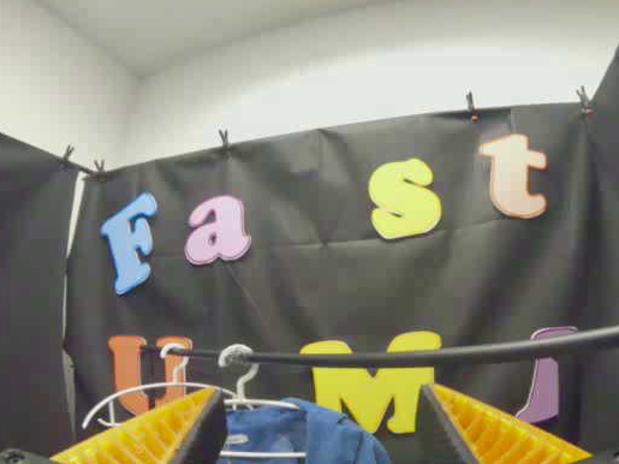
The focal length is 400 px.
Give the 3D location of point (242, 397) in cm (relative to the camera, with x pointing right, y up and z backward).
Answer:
(-9.9, -27.0, -50.4)

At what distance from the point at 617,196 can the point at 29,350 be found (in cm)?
175.8

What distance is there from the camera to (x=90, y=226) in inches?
51.69

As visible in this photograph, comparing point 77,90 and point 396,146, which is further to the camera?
point 77,90

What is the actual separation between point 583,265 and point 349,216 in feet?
2.274

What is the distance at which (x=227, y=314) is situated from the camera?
1062mm

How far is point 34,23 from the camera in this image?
177.0 centimetres

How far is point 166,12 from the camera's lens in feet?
7.289

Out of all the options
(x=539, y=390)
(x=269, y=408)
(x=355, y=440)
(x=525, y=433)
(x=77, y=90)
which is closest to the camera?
(x=525, y=433)

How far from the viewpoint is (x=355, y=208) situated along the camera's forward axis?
1.102 metres

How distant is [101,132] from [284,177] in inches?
77.15

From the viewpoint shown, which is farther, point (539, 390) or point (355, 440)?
point (539, 390)

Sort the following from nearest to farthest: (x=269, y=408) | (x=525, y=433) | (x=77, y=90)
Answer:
(x=525, y=433), (x=269, y=408), (x=77, y=90)

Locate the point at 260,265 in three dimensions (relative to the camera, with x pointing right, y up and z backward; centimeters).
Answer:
(-14.3, -10.8, -110.5)

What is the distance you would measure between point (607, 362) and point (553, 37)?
2152 millimetres

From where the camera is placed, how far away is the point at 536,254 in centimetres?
90.5

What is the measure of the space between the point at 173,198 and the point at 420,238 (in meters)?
0.829

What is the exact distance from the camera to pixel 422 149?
44.25 inches

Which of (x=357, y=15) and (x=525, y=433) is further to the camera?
(x=357, y=15)

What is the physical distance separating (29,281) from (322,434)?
949 mm

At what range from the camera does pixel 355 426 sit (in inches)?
18.26

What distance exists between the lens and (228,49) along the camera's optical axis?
2558 mm

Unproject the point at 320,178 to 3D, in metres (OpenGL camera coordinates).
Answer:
(0.033, 0.187, -1.174)
